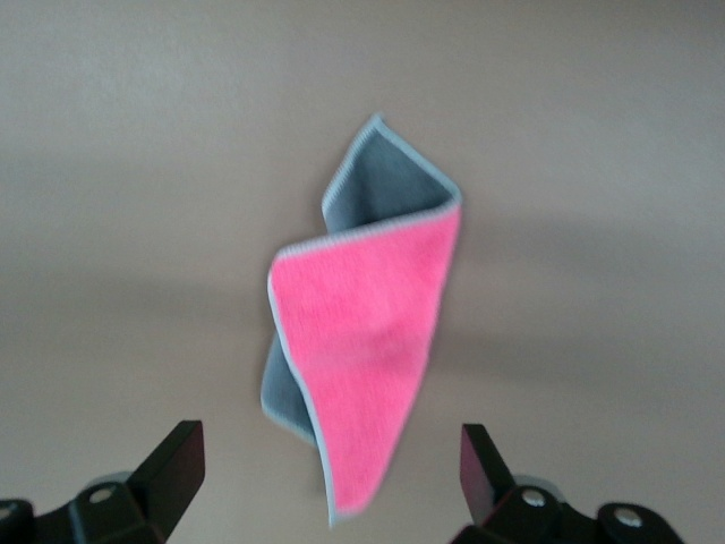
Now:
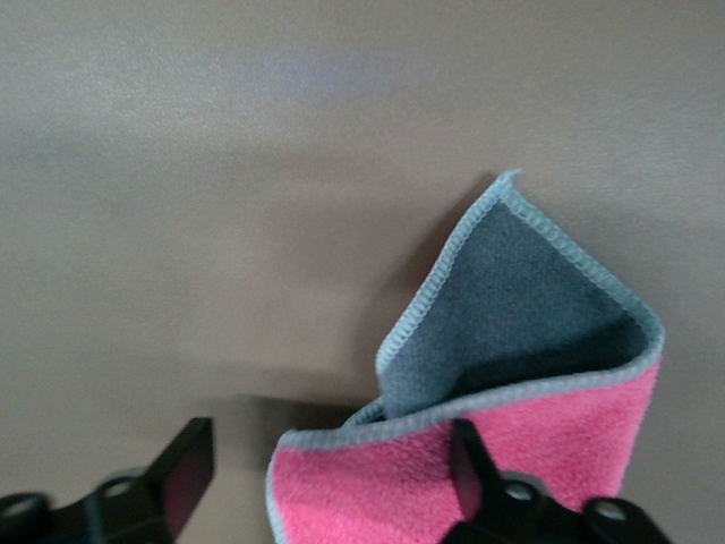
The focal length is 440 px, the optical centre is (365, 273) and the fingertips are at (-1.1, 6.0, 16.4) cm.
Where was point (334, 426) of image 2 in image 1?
[302, 241]
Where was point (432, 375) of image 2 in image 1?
[349, 217]
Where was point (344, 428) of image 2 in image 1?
[307, 242]
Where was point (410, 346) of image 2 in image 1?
[338, 200]
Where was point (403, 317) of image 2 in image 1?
[333, 184]
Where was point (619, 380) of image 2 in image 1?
[434, 217]
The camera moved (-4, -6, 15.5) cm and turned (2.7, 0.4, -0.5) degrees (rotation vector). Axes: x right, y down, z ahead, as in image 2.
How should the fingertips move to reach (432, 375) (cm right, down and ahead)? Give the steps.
Same point in image 1: (349, 217)
Lens distortion: small
With the camera's turn undone = (349, 217) rotated by (-2.7, -0.4, 0.5) degrees = (346, 238)
Disparity in y = 238 − 375 = -137 px
Pixels from centre = 238 − 273 = -35 px
Depth = (focal length × move down − pixels from centre × move ahead) / disparity = (440 × (-6) − (-35) × 15.5) / (-137) = (-2640 − (-542.5)) / (-137) = -2097.5 / (-137) = 15.3 cm
Right of the camera = (x − centre x) × depth / focal length = (432 − 365) × 15.3 / 440 = 2.3 cm
Down from the camera = (y − centre y) × depth / focal length = (375 − 273) × 15.3 / 440 = 3.5 cm
From the fingertips = (right, down, depth) − fingertips = (2.3, 3.5, 15.3) − (-1.1, 6.0, 16.4) = (3.4, -2.5, -1.1) cm
If I closed now, would that point be between the fingertips? no
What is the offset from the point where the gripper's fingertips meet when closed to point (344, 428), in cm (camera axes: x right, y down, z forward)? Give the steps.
Same point in image 1: (307, 242)
Lens distortion: small
With the camera's turn undone = (307, 242) rotated by (-2.7, -0.4, 0.5) degrees = (304, 262)
Disparity in y = 262 − 428 = -166 px
Pixels from centre = 262 − 273 = -11 px
Depth = (focal length × move down − pixels from centre × move ahead) / disparity = (440 × (-6) − (-11) × 15.5) / (-166) = (-2640 − (-170.5)) / (-166) = -2469.5 / (-166) = 14.9 cm
Right of the camera = (x − centre x) × depth / focal length = (344 − 365) × 14.9 / 440 = -0.7 cm
Down from the camera = (y − centre y) × depth / focal length = (428 − 273) × 14.9 / 440 = 5.2 cm
From the fingertips = (right, down, depth) − fingertips = (-0.7, 5.2, 14.9) − (-1.1, 6.0, 16.4) = (0.4, -0.8, -1.5) cm
If I closed now, would that point be between the fingertips? yes
